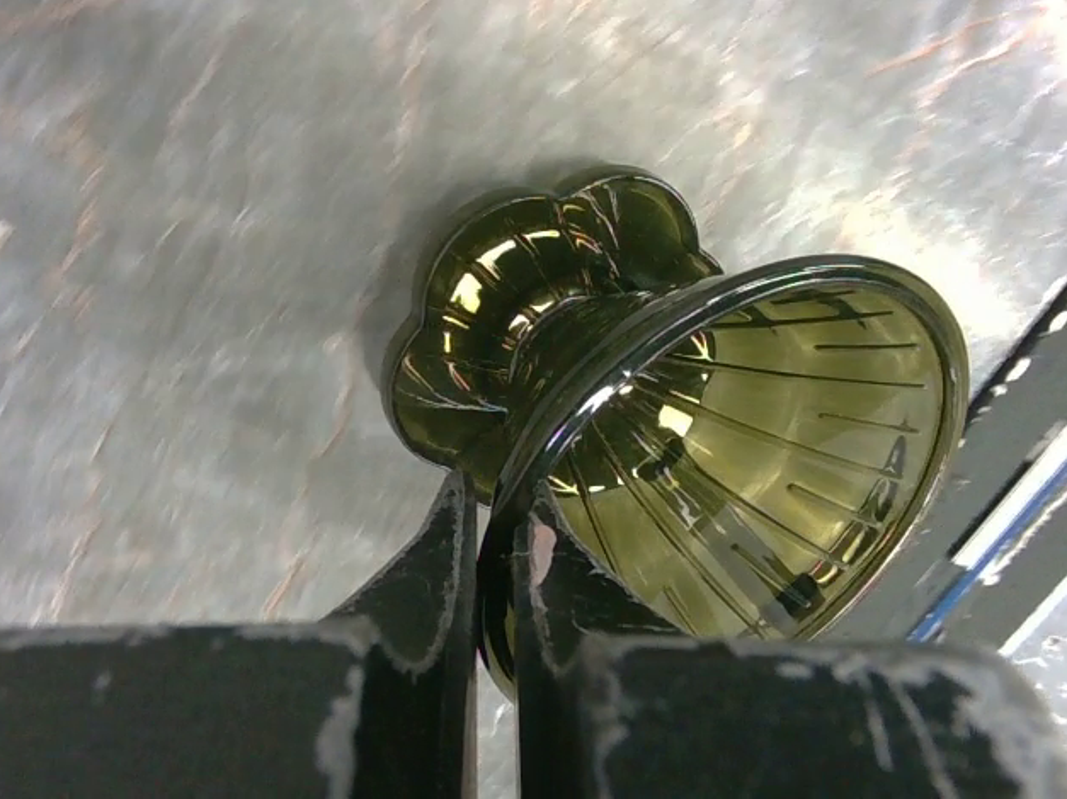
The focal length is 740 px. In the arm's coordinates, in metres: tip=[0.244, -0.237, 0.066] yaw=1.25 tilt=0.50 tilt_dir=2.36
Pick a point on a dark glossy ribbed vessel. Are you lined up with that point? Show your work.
Dark glossy ribbed vessel: at (727, 444)
Spot straight below the gripper: (462, 407)
Gap right in the image ~ 0.062 m
Gap up in the image ~ -0.008 m
Image right, in the arm's axes = (cos(yaw), sin(yaw)) = (cos(1.25), sin(1.25)) = (0.315, 0.949)
Image up, in the arm's axes = (-sin(yaw), cos(yaw)) = (-0.949, 0.315)
Move = gap right * image right + gap up * image up = 0.062 * (0.315, 0.949) + (-0.008) * (-0.949, 0.315) = (0.027, 0.056) m
New position = tip + move = (0.244, -0.237) + (0.027, 0.056) = (0.271, -0.181) m
Length of the move = sqrt(0.027**2 + 0.056**2) = 0.062 m
Lined up (within 0.02 m)? 0.062 >= 0.02, so no
